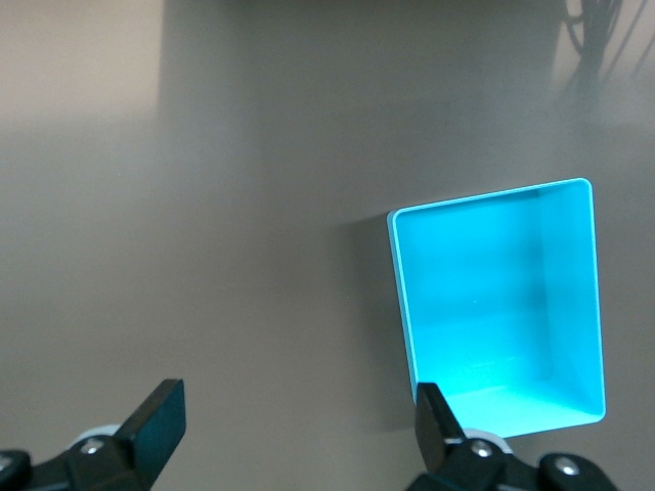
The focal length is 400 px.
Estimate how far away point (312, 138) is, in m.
0.528
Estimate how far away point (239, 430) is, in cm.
57.4
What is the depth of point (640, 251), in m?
0.557
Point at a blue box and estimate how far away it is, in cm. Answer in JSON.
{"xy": [496, 275], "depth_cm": 56.0}
